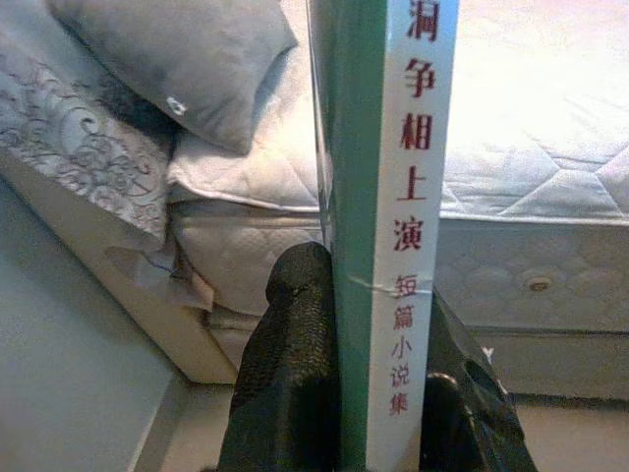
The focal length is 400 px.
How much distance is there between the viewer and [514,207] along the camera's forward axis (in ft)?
1.588

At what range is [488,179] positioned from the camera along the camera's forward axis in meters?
0.482

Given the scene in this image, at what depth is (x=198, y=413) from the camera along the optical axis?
0.884 m

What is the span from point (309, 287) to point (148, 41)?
1.619 ft

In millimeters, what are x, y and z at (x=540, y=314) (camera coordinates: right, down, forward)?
(336, 111, 599)

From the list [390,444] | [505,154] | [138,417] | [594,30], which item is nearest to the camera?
[390,444]

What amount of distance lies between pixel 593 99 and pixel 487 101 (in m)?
0.125

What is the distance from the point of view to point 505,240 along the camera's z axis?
1.675 feet

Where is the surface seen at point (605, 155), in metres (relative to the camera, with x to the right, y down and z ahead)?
(0.335, -0.099, 0.459)

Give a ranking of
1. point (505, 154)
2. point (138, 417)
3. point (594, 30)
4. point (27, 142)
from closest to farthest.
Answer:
point (27, 142), point (505, 154), point (594, 30), point (138, 417)

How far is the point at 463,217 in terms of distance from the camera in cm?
49.5

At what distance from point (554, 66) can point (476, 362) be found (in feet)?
2.136

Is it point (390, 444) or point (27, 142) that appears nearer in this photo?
point (390, 444)

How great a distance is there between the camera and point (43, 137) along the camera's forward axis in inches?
16.48

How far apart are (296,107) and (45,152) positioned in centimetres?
32.2

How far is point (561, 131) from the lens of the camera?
0.478 metres

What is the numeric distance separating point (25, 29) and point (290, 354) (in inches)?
20.45

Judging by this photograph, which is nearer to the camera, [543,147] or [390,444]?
[390,444]

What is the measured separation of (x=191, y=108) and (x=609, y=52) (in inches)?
23.45

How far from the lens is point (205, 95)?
49.4 centimetres

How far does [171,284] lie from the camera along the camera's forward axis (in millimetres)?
648

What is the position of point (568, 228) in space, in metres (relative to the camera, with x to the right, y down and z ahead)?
(0.308, -0.015, 0.487)

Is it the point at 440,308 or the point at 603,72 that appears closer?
the point at 440,308
